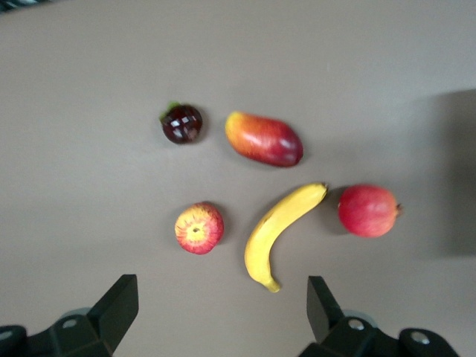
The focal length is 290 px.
the banana ahead of fingertips along the gripper's axis:
26.2 centimeters
the apple at (x=198, y=224) ahead of fingertips along the gripper's axis:
24.6 centimeters
finger alignment to the banana:
right: 11.0 centimeters; up: 1.7 centimeters
